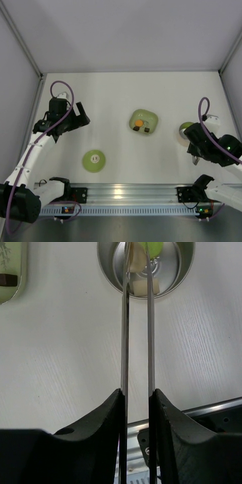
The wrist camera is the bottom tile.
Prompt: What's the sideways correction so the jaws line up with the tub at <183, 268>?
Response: Right 0.060 m.

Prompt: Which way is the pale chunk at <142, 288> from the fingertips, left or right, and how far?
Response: Right 0.005 m.

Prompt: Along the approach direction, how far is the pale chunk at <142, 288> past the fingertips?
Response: 0.178 m.

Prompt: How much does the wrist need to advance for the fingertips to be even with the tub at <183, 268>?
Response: 0.189 m.

